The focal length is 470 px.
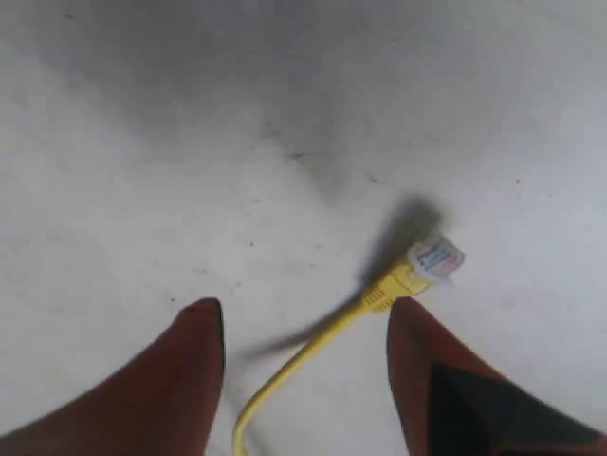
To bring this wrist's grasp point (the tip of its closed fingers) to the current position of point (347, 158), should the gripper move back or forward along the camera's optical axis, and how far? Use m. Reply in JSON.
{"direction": "forward", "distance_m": 0.037}

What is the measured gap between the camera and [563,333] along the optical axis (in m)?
0.159

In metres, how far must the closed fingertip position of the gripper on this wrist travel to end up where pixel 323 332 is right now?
0.069

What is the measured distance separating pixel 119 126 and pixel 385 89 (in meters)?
0.101

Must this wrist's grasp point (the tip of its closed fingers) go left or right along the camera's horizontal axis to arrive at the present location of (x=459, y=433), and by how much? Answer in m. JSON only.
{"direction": "right", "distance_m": 0.023}

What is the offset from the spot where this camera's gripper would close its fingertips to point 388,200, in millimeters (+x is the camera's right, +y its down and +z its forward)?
(28, -34, 39)

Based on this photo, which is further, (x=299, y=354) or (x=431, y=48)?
(x=299, y=354)

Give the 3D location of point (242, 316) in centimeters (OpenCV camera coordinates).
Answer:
(-2.5, 4.7, 19.9)

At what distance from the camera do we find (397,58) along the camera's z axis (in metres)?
0.140

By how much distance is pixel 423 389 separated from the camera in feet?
0.300

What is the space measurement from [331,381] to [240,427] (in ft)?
0.175

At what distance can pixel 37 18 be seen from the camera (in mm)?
170

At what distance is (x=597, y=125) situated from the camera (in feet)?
0.431

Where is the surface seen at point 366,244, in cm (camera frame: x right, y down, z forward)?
(2.3, 1.3, 16.7)

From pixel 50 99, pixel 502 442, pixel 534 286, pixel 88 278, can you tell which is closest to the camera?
pixel 502 442

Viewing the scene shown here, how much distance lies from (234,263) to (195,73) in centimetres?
7.5

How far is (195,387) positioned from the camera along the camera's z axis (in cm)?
9.4

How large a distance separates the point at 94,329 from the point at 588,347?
21.1 centimetres

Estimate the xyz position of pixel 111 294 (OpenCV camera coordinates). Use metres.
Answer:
(-0.088, 0.041, 0.217)

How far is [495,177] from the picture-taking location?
0.145m

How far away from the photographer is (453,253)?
0.478 ft

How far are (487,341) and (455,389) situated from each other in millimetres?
103

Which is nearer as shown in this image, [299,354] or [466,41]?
[466,41]

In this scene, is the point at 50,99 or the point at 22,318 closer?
the point at 50,99

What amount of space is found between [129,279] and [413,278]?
128 mm

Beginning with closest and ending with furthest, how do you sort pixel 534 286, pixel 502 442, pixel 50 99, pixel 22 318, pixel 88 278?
pixel 502 442
pixel 534 286
pixel 50 99
pixel 88 278
pixel 22 318

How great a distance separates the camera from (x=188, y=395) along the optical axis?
0.292 feet
